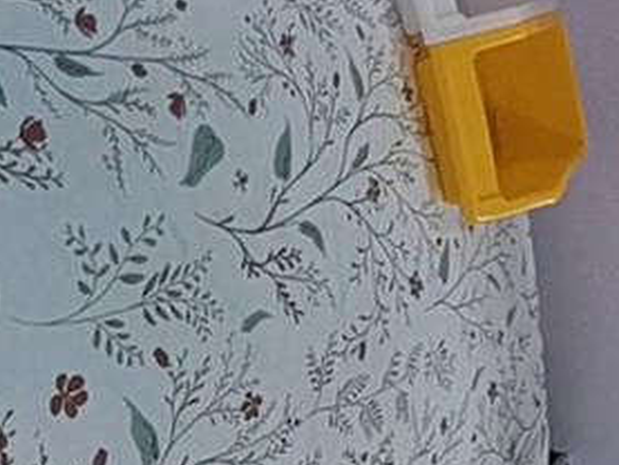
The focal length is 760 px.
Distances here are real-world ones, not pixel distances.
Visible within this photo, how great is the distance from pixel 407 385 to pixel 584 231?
0.358 m

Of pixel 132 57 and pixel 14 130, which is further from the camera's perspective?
pixel 132 57

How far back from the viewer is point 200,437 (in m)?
0.310

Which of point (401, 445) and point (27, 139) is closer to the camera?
point (27, 139)

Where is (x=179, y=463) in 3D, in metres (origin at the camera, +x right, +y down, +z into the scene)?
(-0.051, 0.095, 0.299)

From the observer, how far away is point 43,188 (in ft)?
0.829

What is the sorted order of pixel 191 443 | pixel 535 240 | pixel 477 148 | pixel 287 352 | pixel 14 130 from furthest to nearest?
pixel 535 240 > pixel 477 148 > pixel 287 352 > pixel 191 443 > pixel 14 130

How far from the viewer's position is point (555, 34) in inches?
23.04

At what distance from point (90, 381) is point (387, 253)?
235mm

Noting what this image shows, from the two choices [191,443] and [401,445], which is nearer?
[191,443]

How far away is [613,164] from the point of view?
0.712 m

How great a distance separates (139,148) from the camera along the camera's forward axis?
29.4 centimetres

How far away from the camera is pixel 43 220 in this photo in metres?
0.252

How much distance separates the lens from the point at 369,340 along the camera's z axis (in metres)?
0.431

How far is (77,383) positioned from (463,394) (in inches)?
13.85

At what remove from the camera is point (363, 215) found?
43.6 centimetres

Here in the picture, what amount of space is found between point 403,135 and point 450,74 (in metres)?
0.049

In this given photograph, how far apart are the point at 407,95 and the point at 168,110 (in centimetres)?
23.3

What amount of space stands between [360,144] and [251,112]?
0.341 feet

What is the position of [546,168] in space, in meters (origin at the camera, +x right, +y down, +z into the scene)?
(0.181, -0.046, 0.561)

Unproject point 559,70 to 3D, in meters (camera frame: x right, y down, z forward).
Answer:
(0.208, -0.128, 0.594)

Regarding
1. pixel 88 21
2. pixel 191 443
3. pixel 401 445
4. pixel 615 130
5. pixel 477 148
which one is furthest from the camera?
pixel 615 130

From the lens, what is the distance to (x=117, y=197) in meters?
0.282
